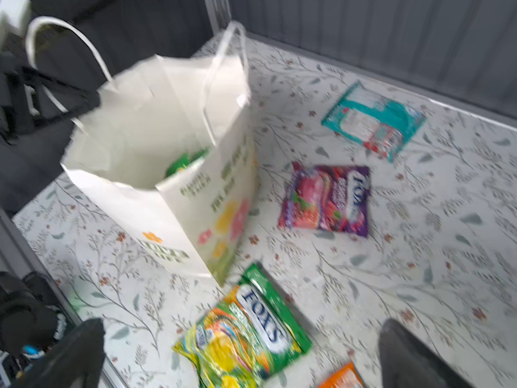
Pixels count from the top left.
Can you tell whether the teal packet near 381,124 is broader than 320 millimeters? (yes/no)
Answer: no
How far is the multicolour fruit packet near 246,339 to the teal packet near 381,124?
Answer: 42.1 centimeters
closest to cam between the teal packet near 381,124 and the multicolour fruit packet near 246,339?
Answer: the multicolour fruit packet
